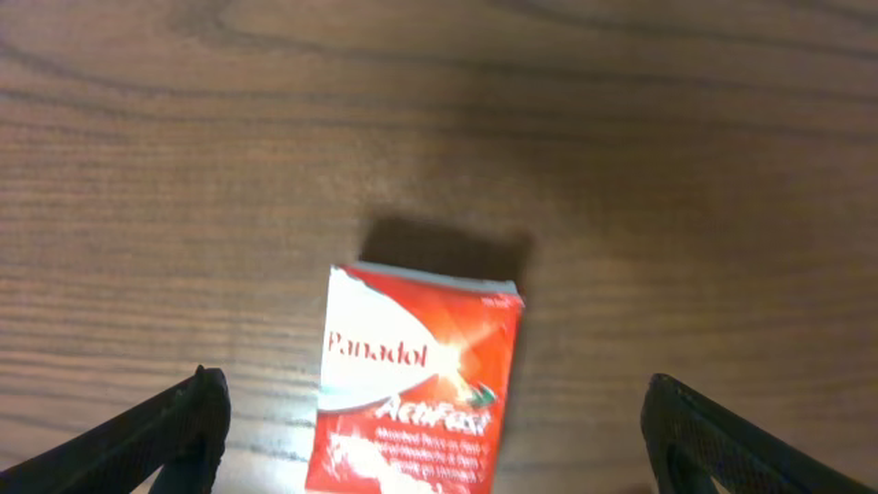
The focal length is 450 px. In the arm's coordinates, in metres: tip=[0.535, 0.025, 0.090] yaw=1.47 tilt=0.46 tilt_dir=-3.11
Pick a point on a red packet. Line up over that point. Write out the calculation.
Red packet: pixel (421, 328)
Going straight down, the gripper lands at: (447, 347)
Gap right in the image ≈ -0.009 m
Gap up in the image ≈ 0.006 m
Image right, in the arm's axes = (cos(yaw), sin(yaw)) = (cos(1.47), sin(1.47)) = (0.101, 0.995)
Image up, in the arm's axes = (-sin(yaw), cos(yaw)) = (-0.995, 0.101)
Move = gap right · image right + gap up · image up = -0.009 · (0.101, 0.995) + 0.006 · (-0.995, 0.101) = (-0.007, -0.008) m
Target = tip + move = (0.535, 0.025) + (-0.007, -0.008) = (0.528, 0.017) m
Length of the move = √((-0.007)² + (-0.008)²) = 0.011 m
Lined up before moving (within 0.02 m)? 0.011 < 0.02, so yes
